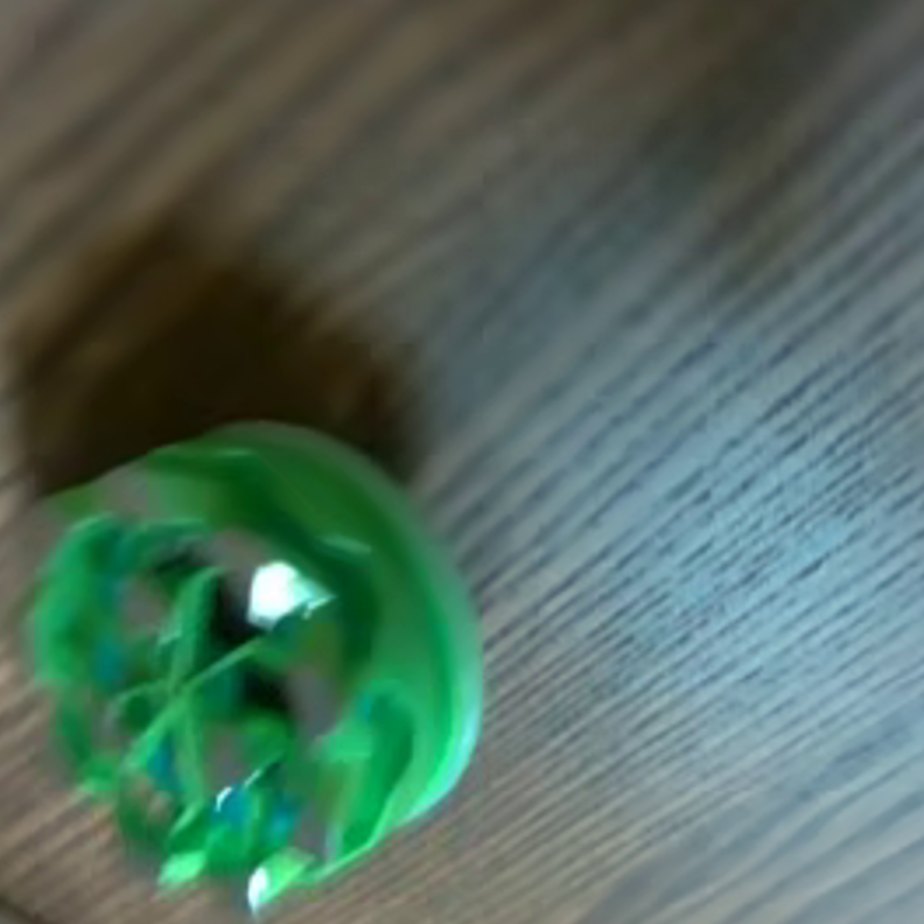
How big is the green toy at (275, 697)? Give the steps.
Actual size ~ 4.7 cm
Edge pixels: (161, 448), (351, 862)
Size in pixels = sqrt((351 - 161)**2 + (862 - 448)**2) = 456 px
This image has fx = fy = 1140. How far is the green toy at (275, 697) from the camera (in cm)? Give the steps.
Distance = focal length * actual size / size in pixels = 1140 * 4.7 / 456 = 11.8 cm
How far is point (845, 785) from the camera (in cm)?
17.2
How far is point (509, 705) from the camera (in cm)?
16.4
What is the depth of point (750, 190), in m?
0.123
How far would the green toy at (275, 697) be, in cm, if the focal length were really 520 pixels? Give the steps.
Distance = focal length * actual size / size in pixels = 520 * 4.7 / 456 = 5.4 cm
